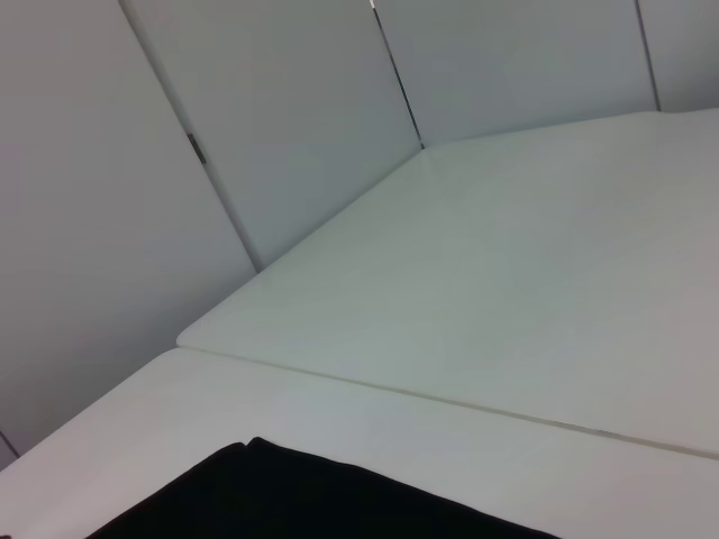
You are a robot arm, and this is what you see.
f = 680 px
(1) Out of pixel (593,116) and the shirt at (305,499), which one is the farther away?
Solution: pixel (593,116)
(2) If you measured from the camera, would pixel (442,107) or pixel (545,147) be closer?
Solution: pixel (545,147)
(3) Depth estimate for pixel (372,194), please. (Unit: cm)
Solution: 108.8 cm
(4) Please determine how far apart the shirt at (305,499) and pixel (593,116) are. (Unit: cm)
Solution: 72.4 cm
(5) From the camera, how far is pixel (298,194), in cm?
Solution: 102.0 cm
(6) What's the range from the camera to pixel (625,331), in cm?
Solution: 52.9 cm
(7) distance camera pixel (203,307)
(Unit: cm)
Solution: 95.4 cm
